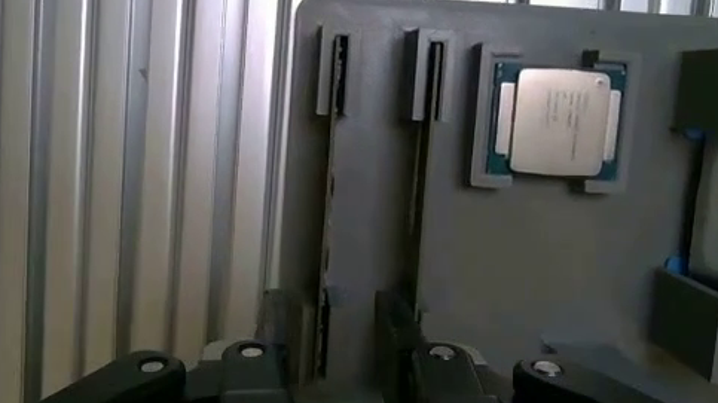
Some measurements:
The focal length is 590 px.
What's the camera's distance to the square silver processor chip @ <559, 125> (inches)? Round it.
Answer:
Approximately 9in.
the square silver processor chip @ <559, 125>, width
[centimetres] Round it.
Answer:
Approximately 4cm.
